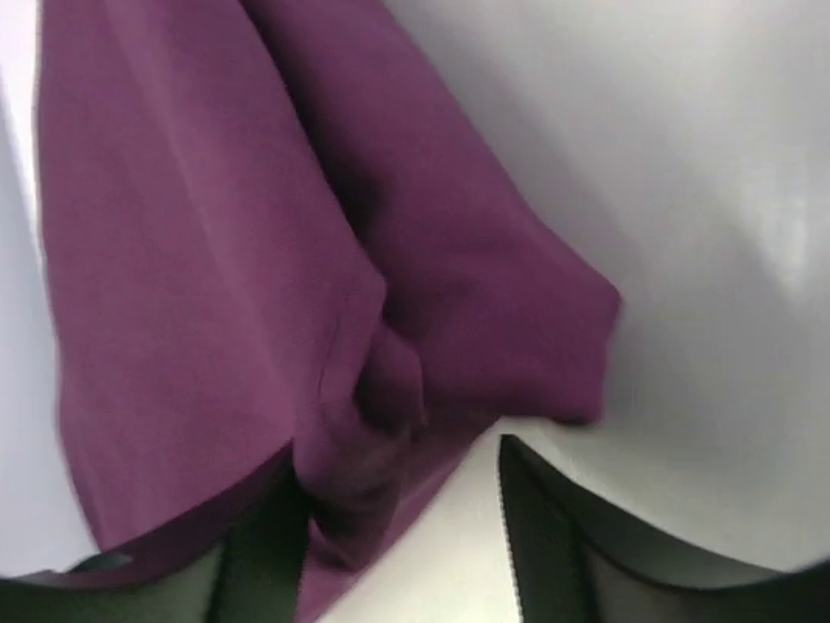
The gripper's remaining advance to be level with the purple cloth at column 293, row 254 is 2.7 cm.
Laterally, the purple cloth lies away from the gripper tips by 2.6 cm to the left.
